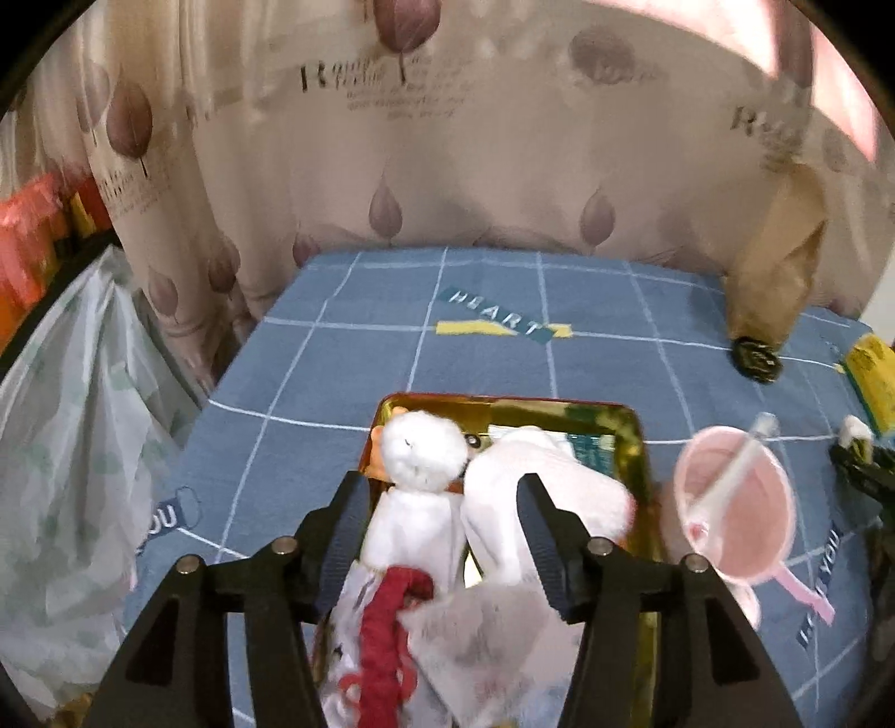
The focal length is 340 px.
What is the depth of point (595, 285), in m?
0.374
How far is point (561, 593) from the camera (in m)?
0.068
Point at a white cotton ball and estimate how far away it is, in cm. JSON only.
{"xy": [424, 448], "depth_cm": 16.6}
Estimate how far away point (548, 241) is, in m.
0.420
